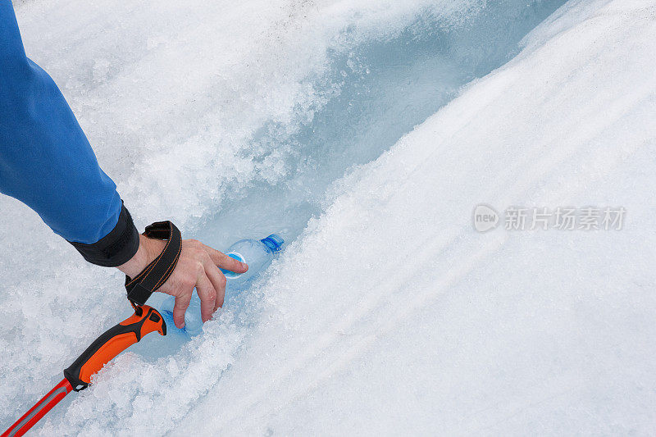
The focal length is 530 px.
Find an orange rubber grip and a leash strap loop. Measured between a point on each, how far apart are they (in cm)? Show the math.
Orange rubber grip: pixel (113, 344), depth ≈ 65.0 cm
Leash strap loop: pixel (157, 264), depth ≈ 56.6 cm
Difference in the image plane ≈ 13.4 cm
Depth difference = 65.0 − 56.6 = 8.4 cm
Total distance = √(difference in the image plane² + depth difference²) = √(13.4² + 8.4²) = 15.8 cm
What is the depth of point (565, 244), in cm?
63.1
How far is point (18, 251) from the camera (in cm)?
78.3
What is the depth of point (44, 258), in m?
0.779
